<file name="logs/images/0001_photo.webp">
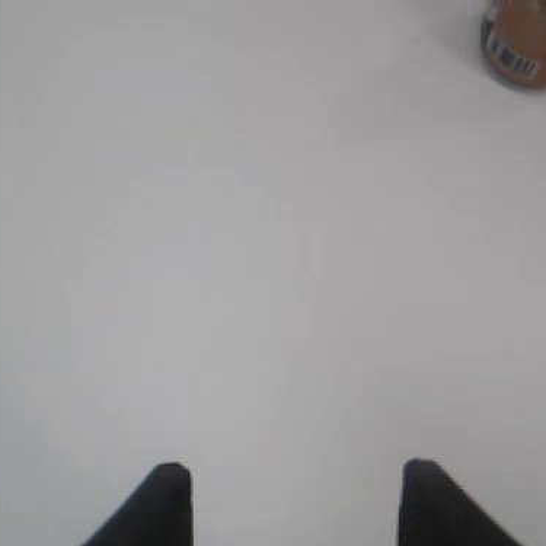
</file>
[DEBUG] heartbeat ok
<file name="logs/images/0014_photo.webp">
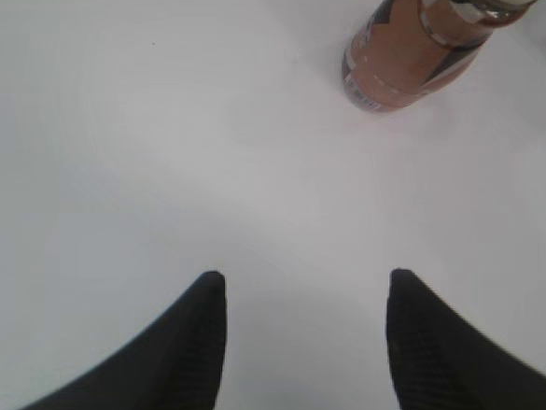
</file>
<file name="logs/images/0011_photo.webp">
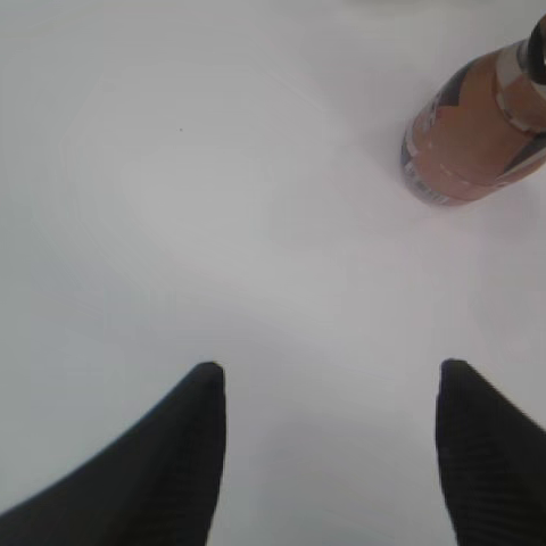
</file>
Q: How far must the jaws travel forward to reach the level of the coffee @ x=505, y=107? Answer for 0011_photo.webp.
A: 11.4cm
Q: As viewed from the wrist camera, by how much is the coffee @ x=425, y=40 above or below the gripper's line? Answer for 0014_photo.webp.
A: 5.8cm up
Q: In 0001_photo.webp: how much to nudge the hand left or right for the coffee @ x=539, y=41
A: 11.2cm to the right
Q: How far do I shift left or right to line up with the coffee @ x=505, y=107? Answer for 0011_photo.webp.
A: 6.5cm to the right
